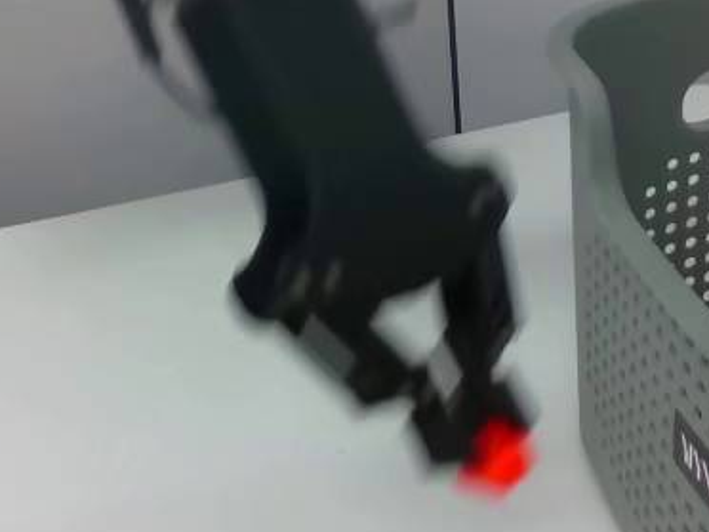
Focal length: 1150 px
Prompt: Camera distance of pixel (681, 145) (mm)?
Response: 494 millimeters

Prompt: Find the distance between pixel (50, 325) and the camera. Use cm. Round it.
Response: 66 centimeters

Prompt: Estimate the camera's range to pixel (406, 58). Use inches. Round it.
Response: 36 inches

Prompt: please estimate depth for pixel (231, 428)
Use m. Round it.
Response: 0.57 meters

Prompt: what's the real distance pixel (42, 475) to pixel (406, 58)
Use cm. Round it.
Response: 49 centimeters

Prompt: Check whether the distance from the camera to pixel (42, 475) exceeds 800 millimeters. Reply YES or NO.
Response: NO

